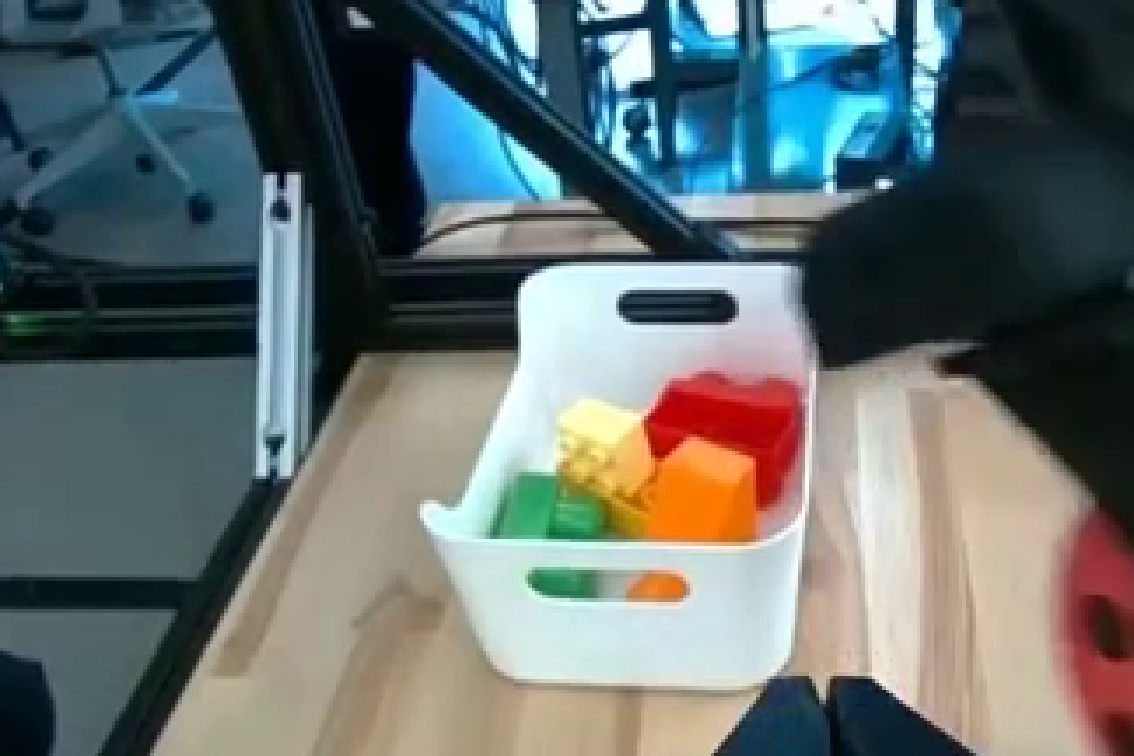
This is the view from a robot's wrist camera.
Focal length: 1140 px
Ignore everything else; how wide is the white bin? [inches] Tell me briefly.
Something like 6.0 inches.

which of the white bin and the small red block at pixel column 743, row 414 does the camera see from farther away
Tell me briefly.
The small red block, it's more distant.

